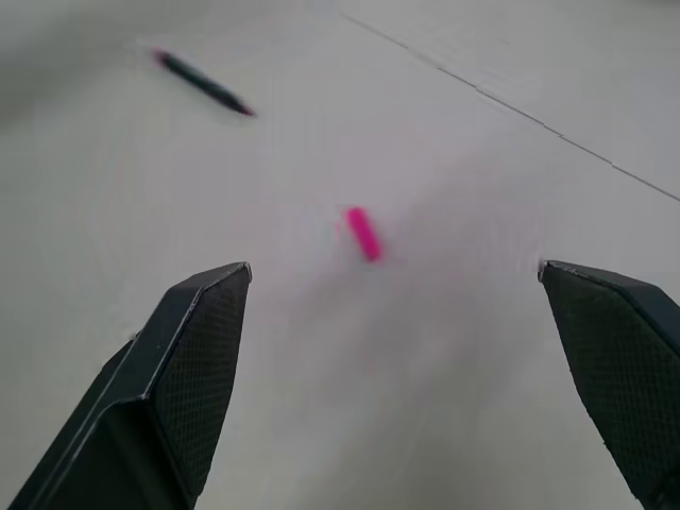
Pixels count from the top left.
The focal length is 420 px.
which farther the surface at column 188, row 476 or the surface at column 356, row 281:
surface at column 356, row 281
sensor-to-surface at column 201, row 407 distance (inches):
3
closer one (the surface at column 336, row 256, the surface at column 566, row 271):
surface at column 566, row 271
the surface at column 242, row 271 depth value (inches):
4
